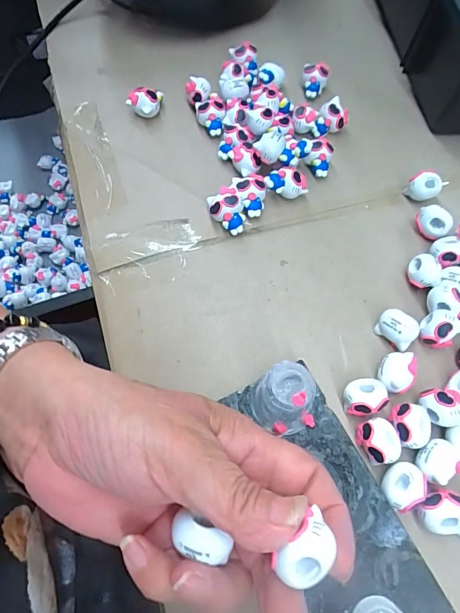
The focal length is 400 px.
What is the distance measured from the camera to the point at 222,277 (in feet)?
0.961

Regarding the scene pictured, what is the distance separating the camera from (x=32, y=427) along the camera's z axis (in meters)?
0.168

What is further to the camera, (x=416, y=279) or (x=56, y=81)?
(x=56, y=81)

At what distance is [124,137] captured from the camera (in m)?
0.350

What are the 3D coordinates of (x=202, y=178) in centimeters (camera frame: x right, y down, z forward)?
(-2.3, -10.4, 32.7)

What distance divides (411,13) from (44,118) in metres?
0.557

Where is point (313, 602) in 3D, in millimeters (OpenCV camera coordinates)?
(42, 148, 201)

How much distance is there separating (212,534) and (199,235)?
0.208 meters

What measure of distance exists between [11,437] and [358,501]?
0.178 meters

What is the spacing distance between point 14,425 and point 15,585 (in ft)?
0.214

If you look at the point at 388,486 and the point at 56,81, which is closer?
the point at 388,486

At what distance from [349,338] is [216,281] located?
0.102 m

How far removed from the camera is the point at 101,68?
0.395 meters

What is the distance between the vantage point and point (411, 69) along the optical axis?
394 millimetres

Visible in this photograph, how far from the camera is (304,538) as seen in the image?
14.7 cm

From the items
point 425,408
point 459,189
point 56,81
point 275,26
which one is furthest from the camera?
point 275,26

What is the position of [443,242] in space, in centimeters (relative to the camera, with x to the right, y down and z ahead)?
(15.9, -4.8, 30.1)

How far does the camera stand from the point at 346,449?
0.232 metres

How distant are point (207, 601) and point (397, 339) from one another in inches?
7.39

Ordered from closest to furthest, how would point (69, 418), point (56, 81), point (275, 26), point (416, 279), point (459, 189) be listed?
point (69, 418), point (416, 279), point (459, 189), point (56, 81), point (275, 26)

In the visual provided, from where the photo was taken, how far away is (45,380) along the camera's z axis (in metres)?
0.175

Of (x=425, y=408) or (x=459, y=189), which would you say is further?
(x=459, y=189)

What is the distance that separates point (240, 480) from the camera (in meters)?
0.155
